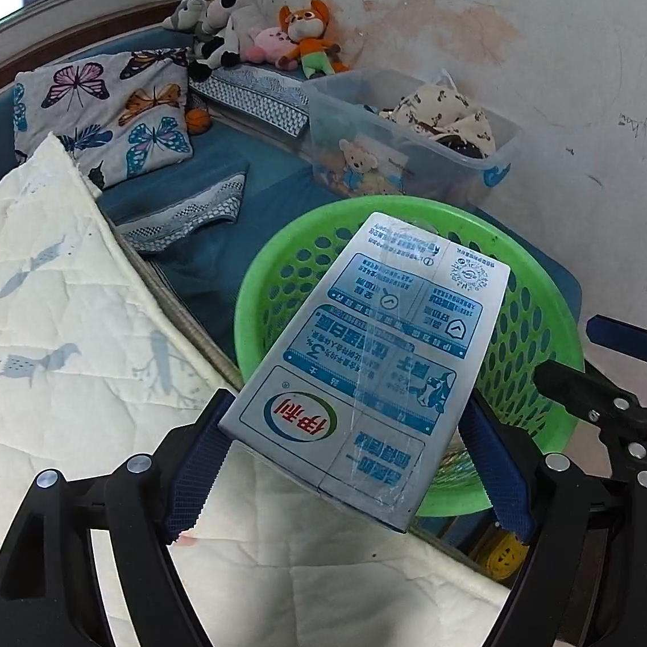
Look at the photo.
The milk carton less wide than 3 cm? No.
